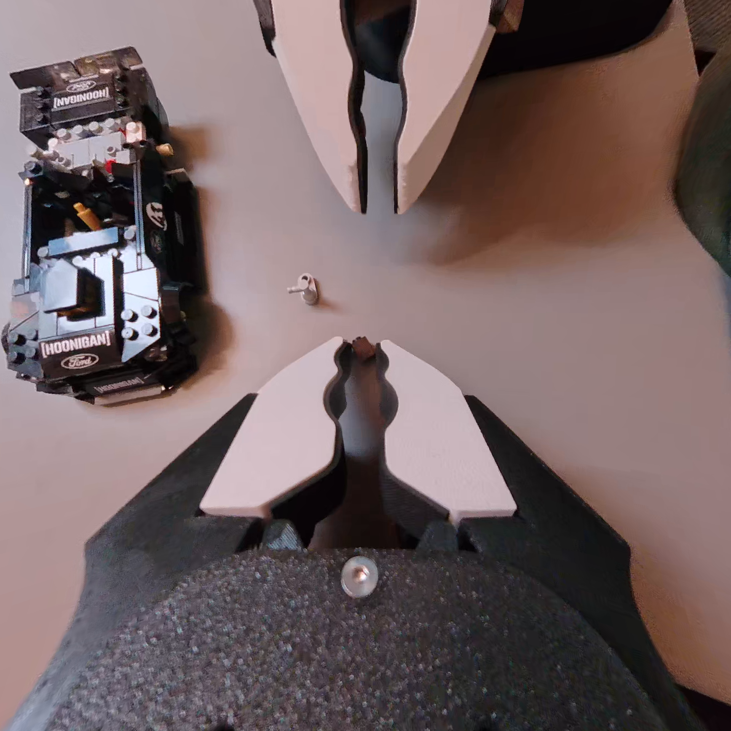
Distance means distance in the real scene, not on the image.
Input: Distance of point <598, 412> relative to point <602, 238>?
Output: 0.087 m
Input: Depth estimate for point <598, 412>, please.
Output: 0.137 m
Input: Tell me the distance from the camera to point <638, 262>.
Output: 0.150 m
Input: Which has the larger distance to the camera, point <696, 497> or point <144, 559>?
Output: point <696, 497>
